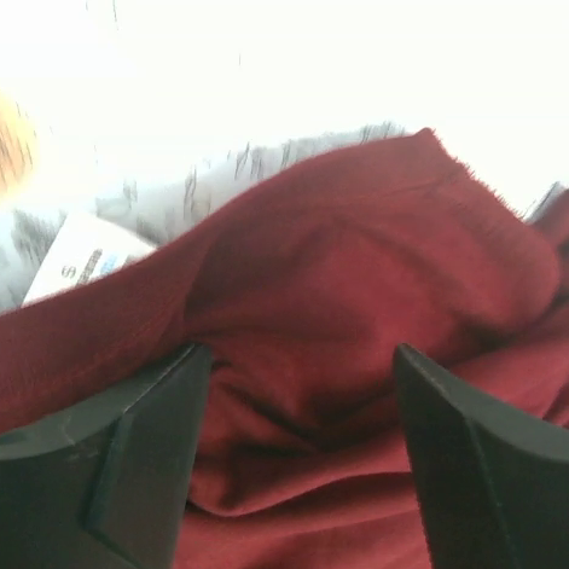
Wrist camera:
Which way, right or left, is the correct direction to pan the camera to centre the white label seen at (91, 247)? Left
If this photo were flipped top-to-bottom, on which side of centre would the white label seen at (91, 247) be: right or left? Left
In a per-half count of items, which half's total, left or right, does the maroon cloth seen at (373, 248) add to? Right
